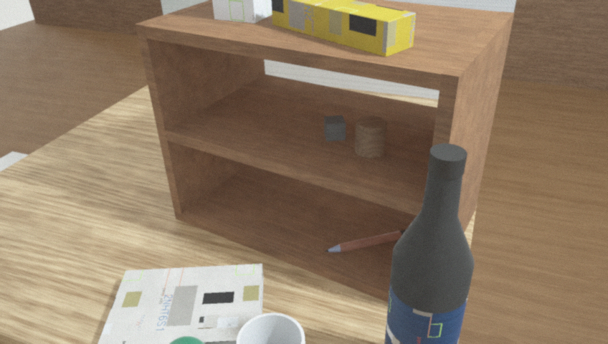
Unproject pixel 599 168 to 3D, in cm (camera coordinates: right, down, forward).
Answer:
(145.7, -1.6, 239.6)

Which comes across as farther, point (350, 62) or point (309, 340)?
point (309, 340)

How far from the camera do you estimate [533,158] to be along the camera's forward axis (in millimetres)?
2500

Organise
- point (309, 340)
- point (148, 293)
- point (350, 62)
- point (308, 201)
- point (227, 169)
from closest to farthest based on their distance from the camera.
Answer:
point (350, 62) → point (309, 340) → point (148, 293) → point (308, 201) → point (227, 169)

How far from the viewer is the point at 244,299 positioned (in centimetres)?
64.0

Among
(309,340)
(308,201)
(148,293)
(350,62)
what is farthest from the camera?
(308,201)

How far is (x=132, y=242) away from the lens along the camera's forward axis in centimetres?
78.5

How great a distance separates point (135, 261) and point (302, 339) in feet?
1.16

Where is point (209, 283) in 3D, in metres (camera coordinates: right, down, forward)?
(-0.129, 0.153, 0.666)

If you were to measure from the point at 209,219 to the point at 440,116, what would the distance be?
0.45m

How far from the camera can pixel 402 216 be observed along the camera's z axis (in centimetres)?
79.7

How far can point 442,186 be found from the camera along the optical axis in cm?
40.6

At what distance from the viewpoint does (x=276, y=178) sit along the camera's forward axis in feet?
2.97

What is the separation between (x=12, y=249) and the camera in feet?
2.56

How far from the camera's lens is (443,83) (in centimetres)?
47.5

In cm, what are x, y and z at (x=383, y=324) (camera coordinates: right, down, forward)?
(10.4, 19.8, 63.1)

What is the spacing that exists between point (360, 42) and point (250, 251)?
1.235ft

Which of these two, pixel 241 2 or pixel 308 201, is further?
pixel 308 201

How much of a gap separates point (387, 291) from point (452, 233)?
0.832 ft

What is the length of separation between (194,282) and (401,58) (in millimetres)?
402

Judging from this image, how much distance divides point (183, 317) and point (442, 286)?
342 mm

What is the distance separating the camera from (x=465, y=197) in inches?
27.49

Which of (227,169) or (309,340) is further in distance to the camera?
(227,169)
